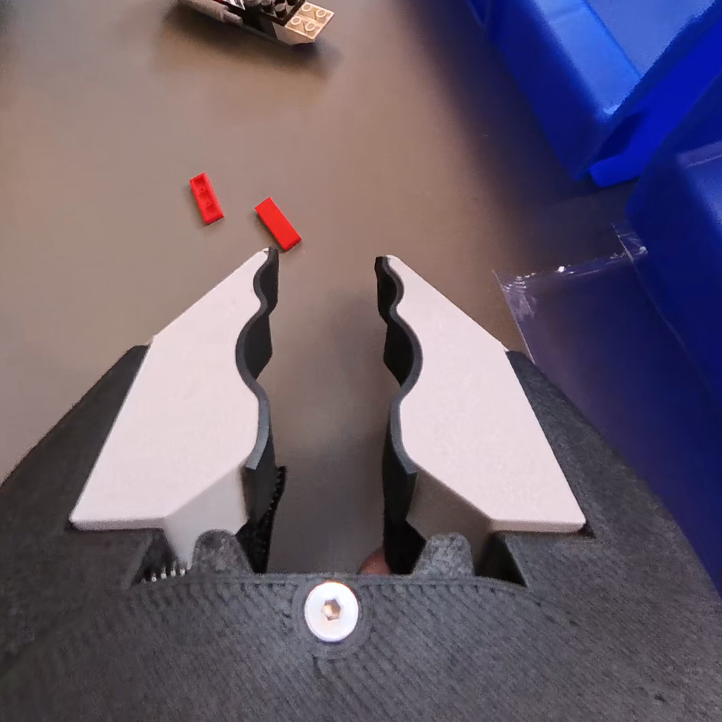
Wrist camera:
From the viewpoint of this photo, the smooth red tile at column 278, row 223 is 17.1 centimeters away.
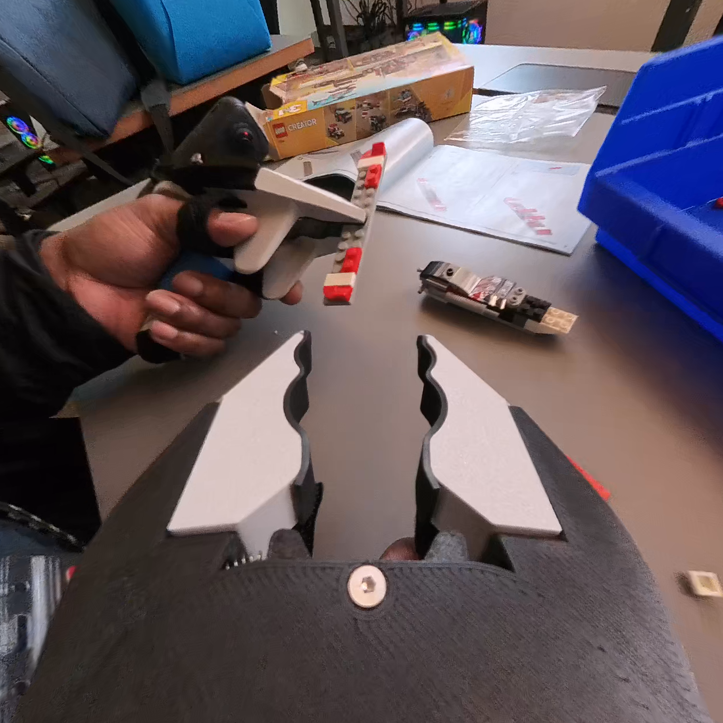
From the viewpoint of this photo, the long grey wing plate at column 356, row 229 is 18.1 centimeters away.
